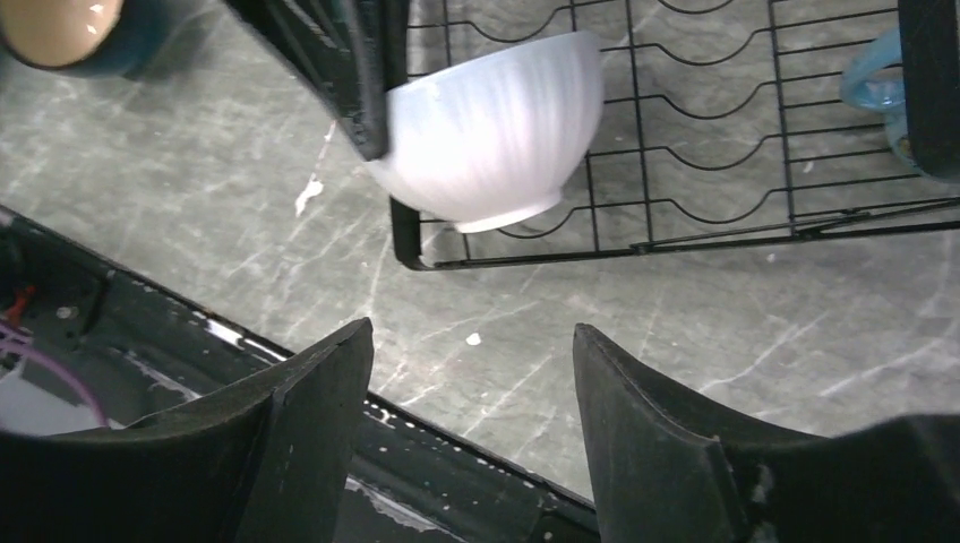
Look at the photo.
> Which side edge, right or left, would the blue mug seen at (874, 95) leave the frame through if it took the longest horizontal path out?
Left.
> To get the blue mug closer to the gripper, should someone slide it right or left in the camera image?
Left.
